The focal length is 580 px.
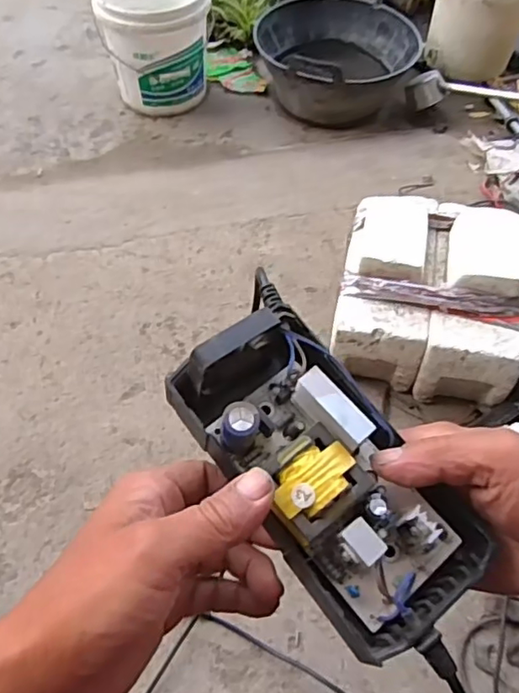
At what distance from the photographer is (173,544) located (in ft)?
0.74

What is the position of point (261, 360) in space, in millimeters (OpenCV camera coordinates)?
(1, 8, 332)

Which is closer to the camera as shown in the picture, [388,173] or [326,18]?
[388,173]

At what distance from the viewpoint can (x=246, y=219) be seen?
1.11m

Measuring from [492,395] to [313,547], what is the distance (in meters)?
0.61

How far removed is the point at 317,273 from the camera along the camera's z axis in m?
1.03

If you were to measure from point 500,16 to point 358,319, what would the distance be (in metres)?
0.95

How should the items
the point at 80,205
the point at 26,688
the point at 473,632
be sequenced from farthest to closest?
the point at 80,205 > the point at 473,632 > the point at 26,688

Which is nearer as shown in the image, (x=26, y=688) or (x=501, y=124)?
(x=26, y=688)

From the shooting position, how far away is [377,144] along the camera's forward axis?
1.29m

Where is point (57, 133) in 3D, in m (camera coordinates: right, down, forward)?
(-0.466, -0.491, 1.335)

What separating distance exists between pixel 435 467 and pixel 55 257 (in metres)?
0.91

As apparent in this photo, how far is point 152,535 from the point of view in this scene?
0.23m

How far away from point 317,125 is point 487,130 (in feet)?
1.22

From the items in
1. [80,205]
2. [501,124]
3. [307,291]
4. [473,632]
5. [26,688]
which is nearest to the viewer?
[26,688]

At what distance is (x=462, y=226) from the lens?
2.828 feet

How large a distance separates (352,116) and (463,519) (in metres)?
1.24

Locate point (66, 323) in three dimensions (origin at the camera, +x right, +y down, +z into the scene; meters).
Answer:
(-0.314, -0.037, 0.936)

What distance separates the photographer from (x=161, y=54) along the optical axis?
1.26 metres

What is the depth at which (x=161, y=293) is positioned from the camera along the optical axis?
38.96 inches

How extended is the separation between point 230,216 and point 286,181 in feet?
0.49

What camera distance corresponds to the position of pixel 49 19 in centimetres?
157.9
